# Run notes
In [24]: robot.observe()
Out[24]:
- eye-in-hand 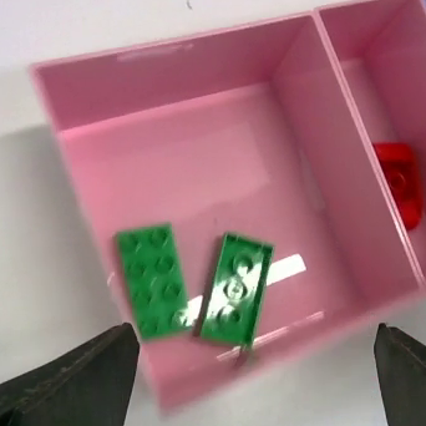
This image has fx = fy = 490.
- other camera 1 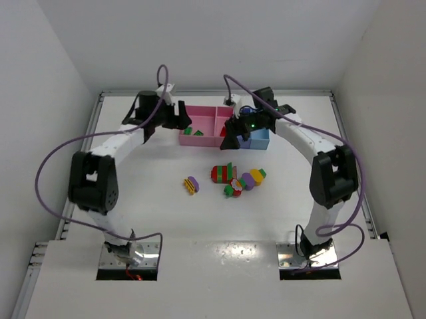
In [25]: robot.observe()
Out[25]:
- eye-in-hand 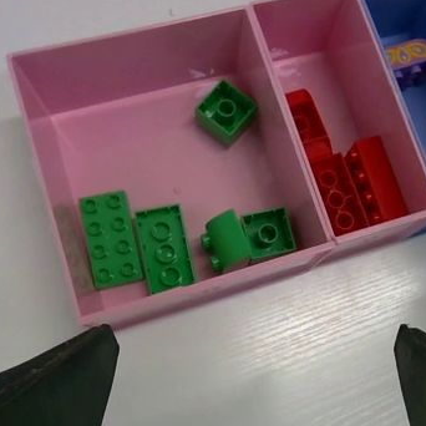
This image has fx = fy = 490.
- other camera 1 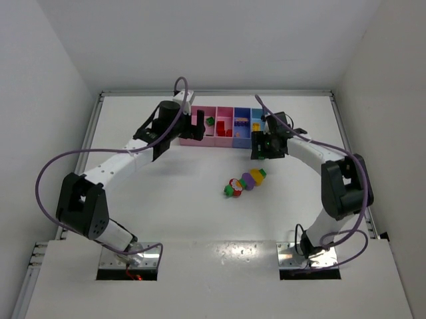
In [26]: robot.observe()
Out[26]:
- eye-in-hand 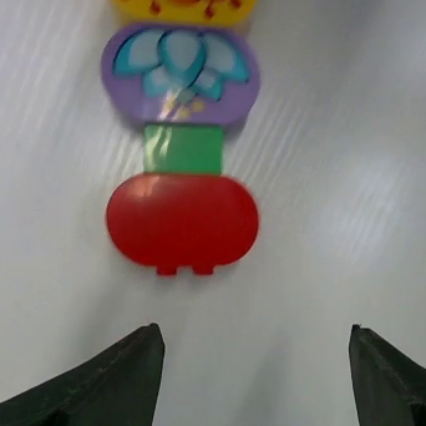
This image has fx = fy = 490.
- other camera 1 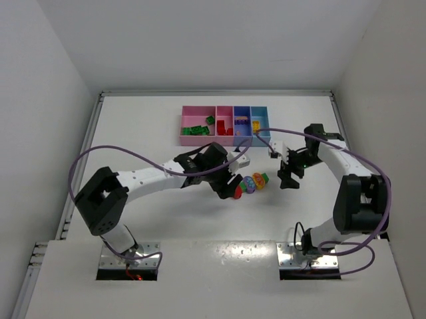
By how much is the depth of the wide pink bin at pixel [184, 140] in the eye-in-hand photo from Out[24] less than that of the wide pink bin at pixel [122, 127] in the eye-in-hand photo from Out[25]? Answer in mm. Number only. 51
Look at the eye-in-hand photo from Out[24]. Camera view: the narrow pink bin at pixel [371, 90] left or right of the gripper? right
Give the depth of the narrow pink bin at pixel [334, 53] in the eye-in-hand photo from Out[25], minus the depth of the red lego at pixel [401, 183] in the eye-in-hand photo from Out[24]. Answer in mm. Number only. 49
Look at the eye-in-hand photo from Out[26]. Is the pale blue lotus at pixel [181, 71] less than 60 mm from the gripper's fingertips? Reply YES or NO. NO
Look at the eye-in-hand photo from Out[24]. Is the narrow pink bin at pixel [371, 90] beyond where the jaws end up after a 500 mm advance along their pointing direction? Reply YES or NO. NO
